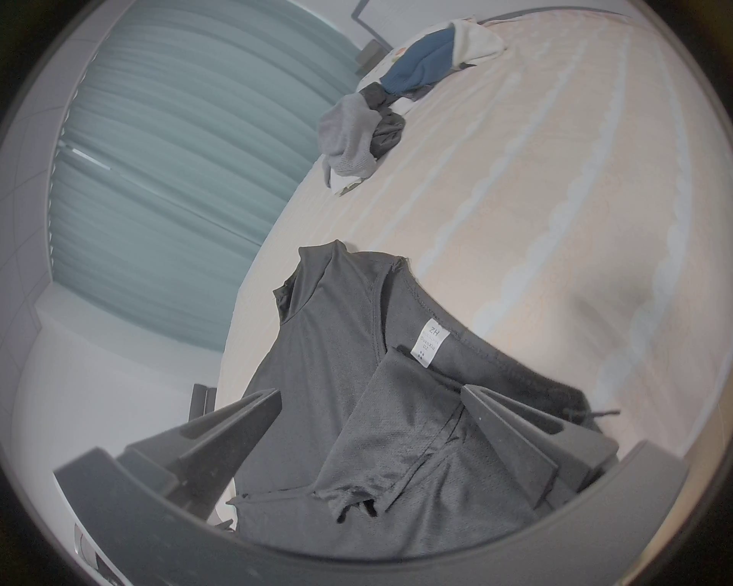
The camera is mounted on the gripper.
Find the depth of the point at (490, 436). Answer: 6.0 cm
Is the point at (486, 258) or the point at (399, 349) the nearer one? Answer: the point at (486, 258)
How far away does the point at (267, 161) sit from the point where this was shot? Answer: 118.2 cm
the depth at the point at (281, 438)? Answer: 22.8 cm
